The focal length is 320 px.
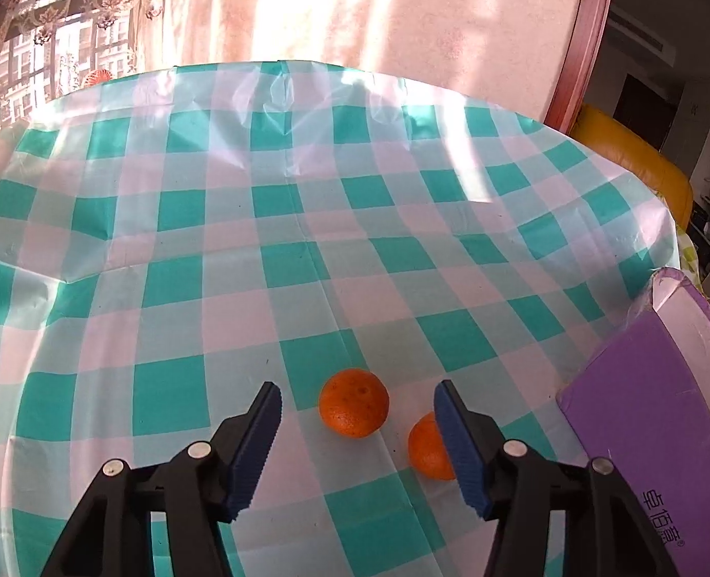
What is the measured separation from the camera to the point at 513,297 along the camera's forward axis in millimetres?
306

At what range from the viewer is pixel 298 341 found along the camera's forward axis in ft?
0.742

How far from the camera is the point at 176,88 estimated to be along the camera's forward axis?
0.295 meters

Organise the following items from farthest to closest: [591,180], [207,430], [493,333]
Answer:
[591,180], [493,333], [207,430]

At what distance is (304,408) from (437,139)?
0.418 m

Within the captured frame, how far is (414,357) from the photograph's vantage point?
0.232 metres

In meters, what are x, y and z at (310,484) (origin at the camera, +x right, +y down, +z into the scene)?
(-0.026, 0.110, 0.153)

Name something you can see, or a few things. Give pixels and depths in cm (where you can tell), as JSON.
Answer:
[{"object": "teal-checked tablecloth", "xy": [310, 219], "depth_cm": 34.2}, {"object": "purple box", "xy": [669, 434]}]

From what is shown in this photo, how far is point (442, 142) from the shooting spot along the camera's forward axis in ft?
1.416

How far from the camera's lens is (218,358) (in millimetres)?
204

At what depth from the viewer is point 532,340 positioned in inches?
10.42

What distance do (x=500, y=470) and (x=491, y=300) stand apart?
25.2 centimetres

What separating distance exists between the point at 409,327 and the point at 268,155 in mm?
285

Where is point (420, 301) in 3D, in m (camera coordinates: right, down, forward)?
(0.059, 0.011, 0.278)

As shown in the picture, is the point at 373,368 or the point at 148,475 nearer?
the point at 148,475

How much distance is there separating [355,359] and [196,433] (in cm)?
12.1

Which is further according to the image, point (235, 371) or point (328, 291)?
point (328, 291)

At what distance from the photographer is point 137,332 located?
204 mm
